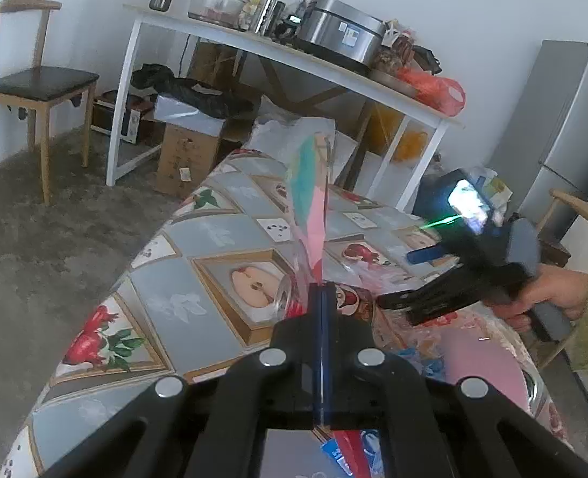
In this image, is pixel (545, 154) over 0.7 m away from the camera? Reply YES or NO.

YES

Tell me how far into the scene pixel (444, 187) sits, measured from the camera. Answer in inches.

about 10.9 in

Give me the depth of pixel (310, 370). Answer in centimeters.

about 8.4 cm

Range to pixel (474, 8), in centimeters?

about 161.9 cm

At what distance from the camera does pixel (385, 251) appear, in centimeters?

about 57.6 cm

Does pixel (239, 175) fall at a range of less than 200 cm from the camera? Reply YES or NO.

YES

